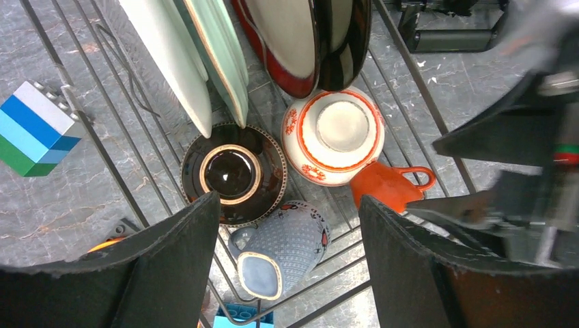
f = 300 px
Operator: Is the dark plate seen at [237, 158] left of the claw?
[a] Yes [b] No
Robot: a
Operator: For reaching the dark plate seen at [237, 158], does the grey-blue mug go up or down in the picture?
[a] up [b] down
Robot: a
